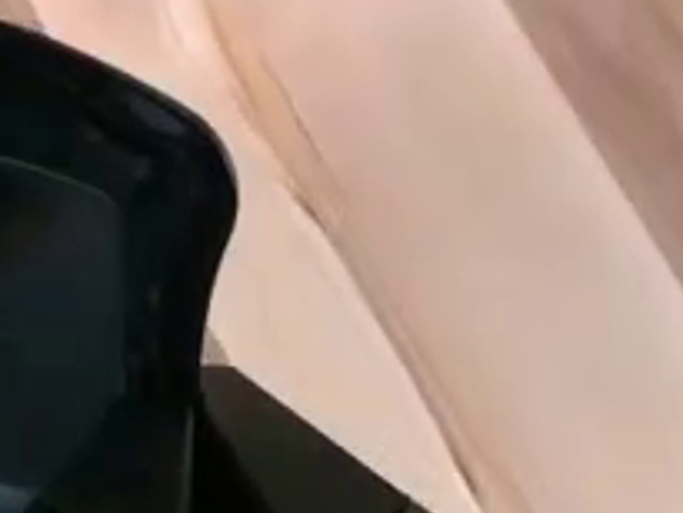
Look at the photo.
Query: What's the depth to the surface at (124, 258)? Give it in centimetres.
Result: 10.7 cm
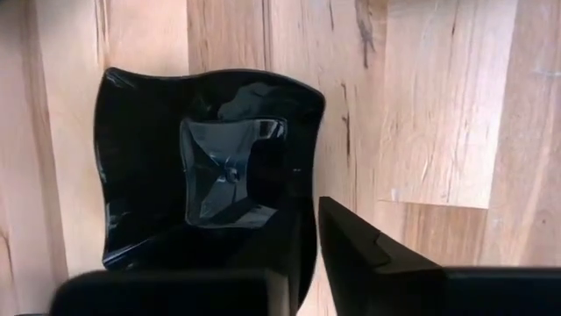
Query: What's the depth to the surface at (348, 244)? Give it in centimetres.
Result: 7.0 cm
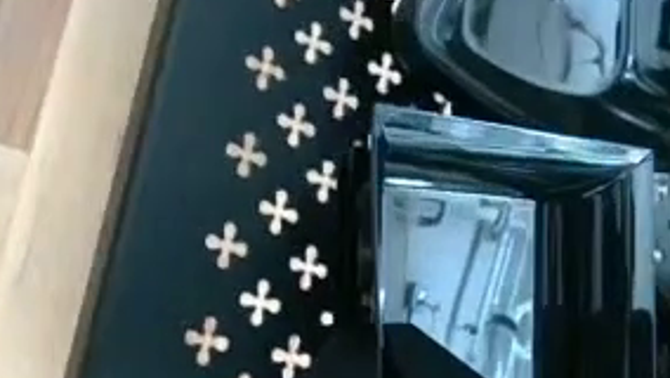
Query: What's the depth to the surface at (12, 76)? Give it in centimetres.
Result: 25.8 cm
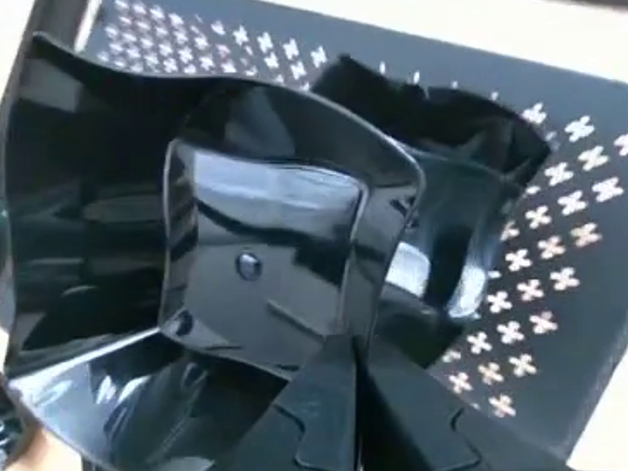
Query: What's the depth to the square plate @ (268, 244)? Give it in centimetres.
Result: 12.1 cm
